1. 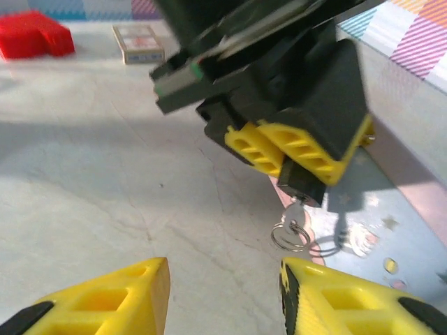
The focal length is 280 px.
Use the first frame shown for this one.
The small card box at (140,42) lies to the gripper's left.
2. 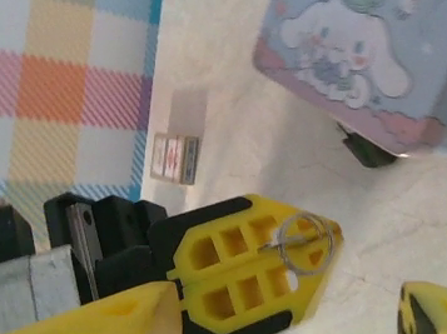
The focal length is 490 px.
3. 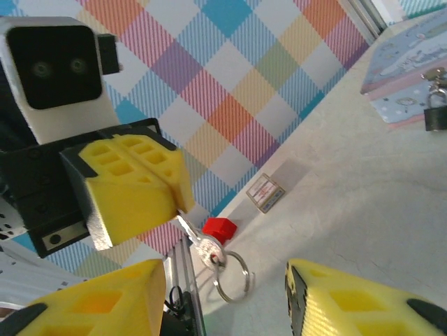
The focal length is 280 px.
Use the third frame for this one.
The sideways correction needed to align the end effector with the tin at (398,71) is 23.1 centimetres to the right.
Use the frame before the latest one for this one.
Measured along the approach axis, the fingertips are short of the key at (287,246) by 7.3 centimetres.
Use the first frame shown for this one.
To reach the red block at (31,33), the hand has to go left.
